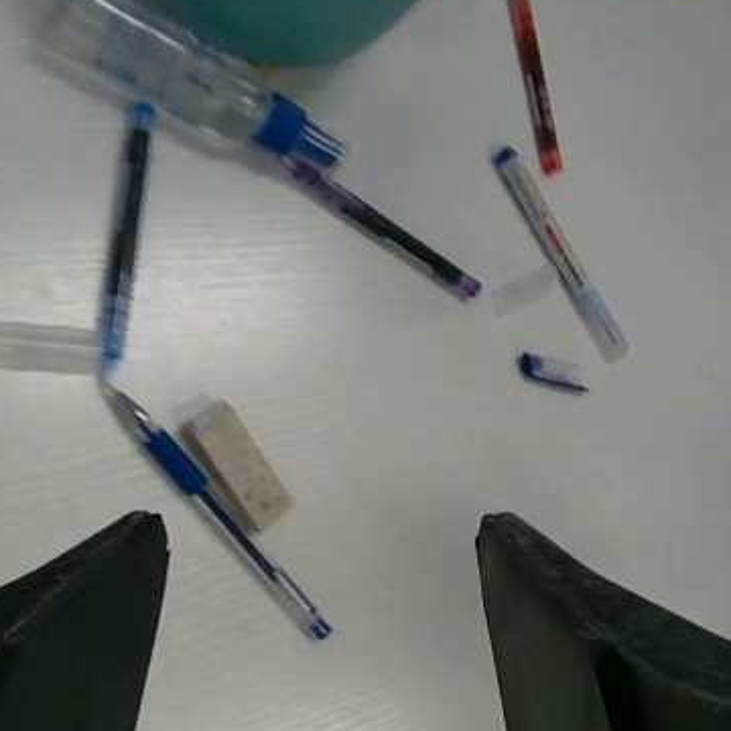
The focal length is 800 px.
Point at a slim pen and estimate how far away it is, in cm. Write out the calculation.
Pixel: (307, 175)
Endpoints: (286, 162), (476, 294)
Size in pixels = sqrt((476 - 286)^2 + (294 - 162)^2) = 231 px
Actual size: about 11.5 cm
Distance from the camera = focal length * actual size / size in pixels = 800 * 11.5 / 231 = 39.8 cm
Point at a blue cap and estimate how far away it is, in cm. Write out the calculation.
Pixel: (289, 133)
Endpoints: (268, 119), (343, 156)
Size in pixels = sqrt((343 - 268)^2 + (156 - 119)^2) = 84 px
Actual size: about 3.8 cm
Distance from the camera = focal length * actual size / size in pixels = 800 * 3.8 / 84 = 36.2 cm
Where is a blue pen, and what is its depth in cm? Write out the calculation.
Pixel: (171, 457)
Endpoints: (109, 385), (327, 636)
Size in pixels = sqrt((327 - 109)^2 + (636 - 385)^2) = 332 px
Actual size: about 13.8 cm
Distance from the camera = focal length * actual size / size in pixels = 800 * 13.8 / 332 = 33.3 cm
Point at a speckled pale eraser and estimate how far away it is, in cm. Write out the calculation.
Pixel: (216, 437)
Endpoints: (201, 411), (273, 522)
Size in pixels = sqrt((273 - 201)^2 + (522 - 411)^2) = 132 px
Actual size: about 5.5 cm
Distance from the camera = focal length * actual size / size in pixels = 800 * 5.5 / 132 = 33.3 cm
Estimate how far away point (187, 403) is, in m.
0.326
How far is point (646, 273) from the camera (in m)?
0.486
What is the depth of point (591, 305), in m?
0.449
